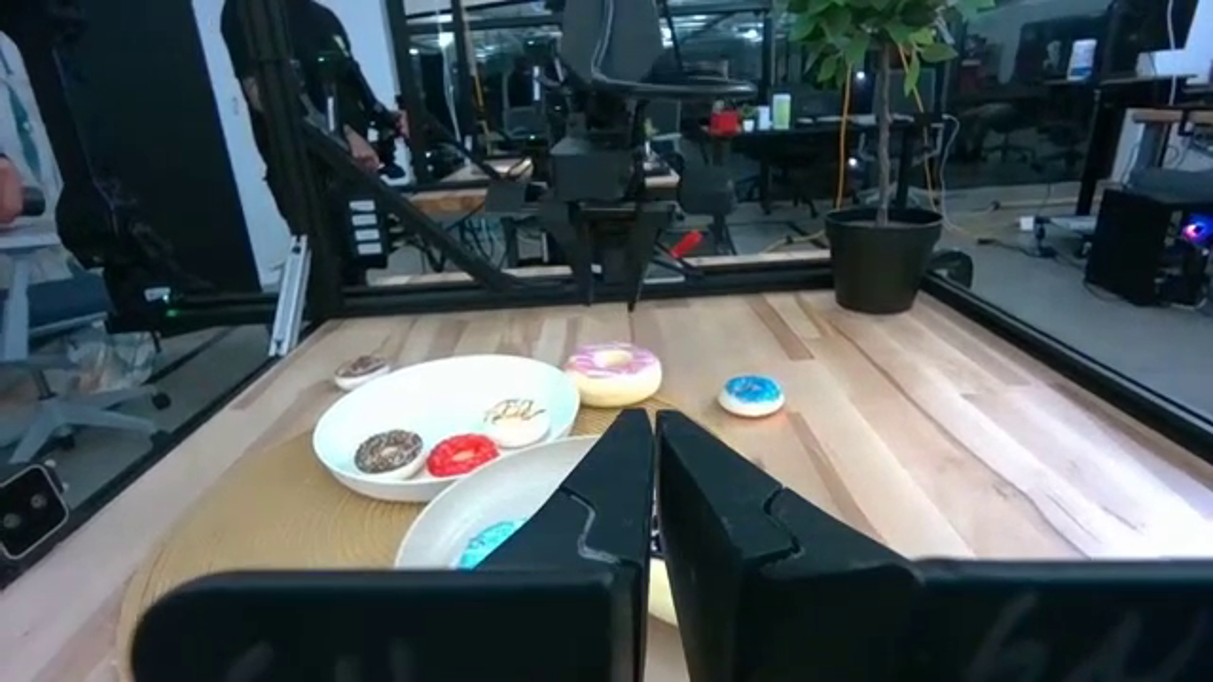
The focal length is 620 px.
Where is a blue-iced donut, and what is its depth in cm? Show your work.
Pixel: (751, 394)
Edges: (721, 395), (783, 395)
Size in the image = 783 - 721 = 62 px
Actual size ≈ 4.8 cm
Distance = focal length * actual size / size in the image = 620 * 4.8 / 62 = 48.0 cm
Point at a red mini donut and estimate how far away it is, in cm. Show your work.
Pixel: (465, 451)
Edges: (427, 461), (494, 448)
Size in the image = sqrt((494 - 427)^2 + (461 - 448)^2) = 68 px
Actual size ≈ 4.4 cm
Distance = focal length * actual size / size in the image = 620 * 4.4 / 68 = 40.1 cm
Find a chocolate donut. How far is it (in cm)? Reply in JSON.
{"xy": [389, 451], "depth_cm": 42.1}
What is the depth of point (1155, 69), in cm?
373.7
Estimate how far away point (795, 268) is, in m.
0.787
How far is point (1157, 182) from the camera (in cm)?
305.6
